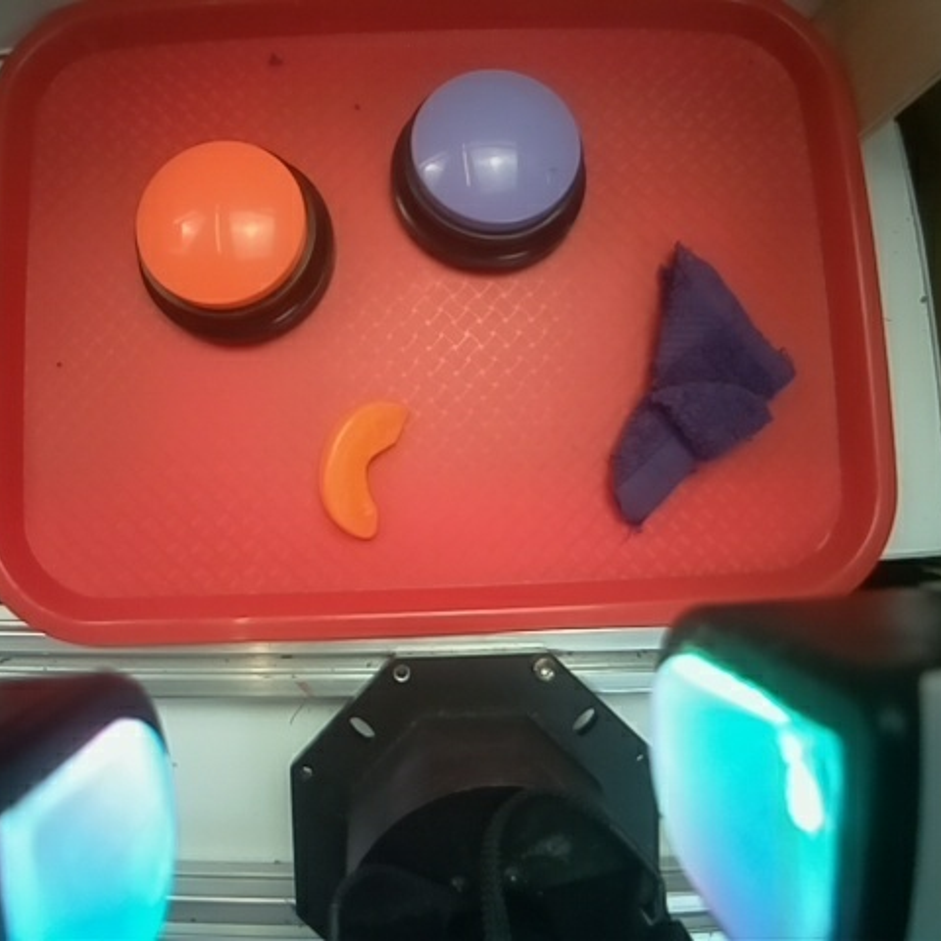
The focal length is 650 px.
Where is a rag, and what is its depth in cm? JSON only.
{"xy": [698, 383], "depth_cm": 26.7}
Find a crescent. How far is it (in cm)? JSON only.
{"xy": [361, 465], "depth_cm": 28.1}
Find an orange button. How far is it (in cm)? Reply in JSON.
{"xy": [224, 230], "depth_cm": 25.0}
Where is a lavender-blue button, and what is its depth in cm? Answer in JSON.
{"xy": [491, 159], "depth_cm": 25.8}
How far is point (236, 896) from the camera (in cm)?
27.6
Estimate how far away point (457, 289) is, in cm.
29.0
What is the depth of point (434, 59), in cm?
29.6
